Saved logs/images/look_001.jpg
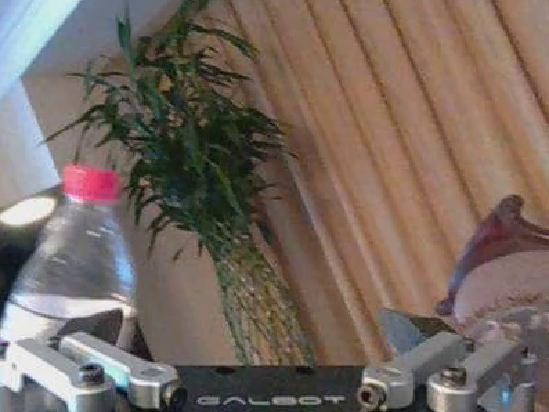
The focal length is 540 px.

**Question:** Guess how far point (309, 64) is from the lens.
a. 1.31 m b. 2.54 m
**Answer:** b

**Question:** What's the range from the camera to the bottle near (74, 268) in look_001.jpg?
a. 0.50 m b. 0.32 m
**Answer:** b

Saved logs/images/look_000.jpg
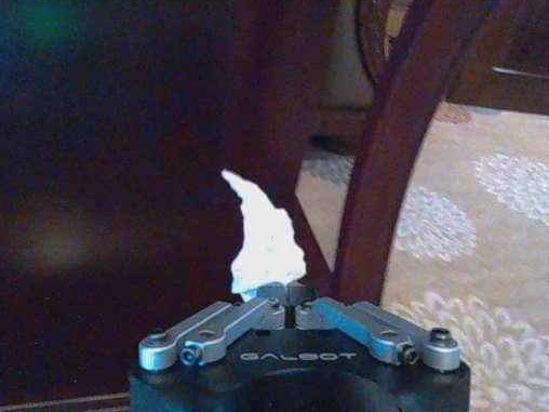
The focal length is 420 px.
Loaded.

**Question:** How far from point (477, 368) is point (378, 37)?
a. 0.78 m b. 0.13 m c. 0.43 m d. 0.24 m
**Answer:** a

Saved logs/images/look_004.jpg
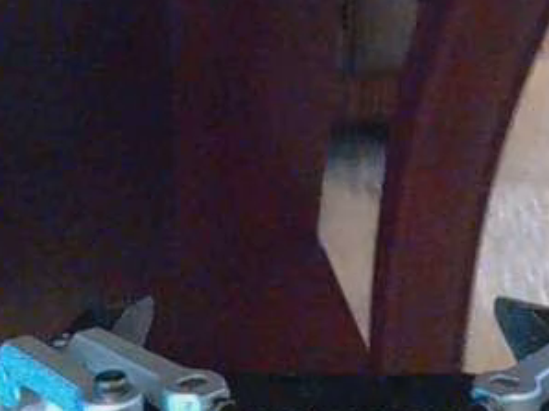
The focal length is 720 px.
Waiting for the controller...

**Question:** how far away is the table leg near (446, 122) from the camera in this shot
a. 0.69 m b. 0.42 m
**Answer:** b

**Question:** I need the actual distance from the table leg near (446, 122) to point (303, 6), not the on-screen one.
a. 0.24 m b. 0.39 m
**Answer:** b

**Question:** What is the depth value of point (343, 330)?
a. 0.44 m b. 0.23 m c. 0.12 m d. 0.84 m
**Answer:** d

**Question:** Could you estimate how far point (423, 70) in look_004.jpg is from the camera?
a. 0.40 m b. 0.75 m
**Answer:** a

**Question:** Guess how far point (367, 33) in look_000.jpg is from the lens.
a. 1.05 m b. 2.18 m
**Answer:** a

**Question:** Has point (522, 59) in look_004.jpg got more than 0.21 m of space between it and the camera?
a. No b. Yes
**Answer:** b

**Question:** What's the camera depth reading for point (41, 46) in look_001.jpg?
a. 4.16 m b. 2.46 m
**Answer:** b

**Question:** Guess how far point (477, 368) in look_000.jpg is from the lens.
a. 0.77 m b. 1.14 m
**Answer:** a

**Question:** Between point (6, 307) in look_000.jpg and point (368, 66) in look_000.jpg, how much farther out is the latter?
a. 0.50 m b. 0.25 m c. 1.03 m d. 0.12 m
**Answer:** a

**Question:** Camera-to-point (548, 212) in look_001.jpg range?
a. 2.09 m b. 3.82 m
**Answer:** a

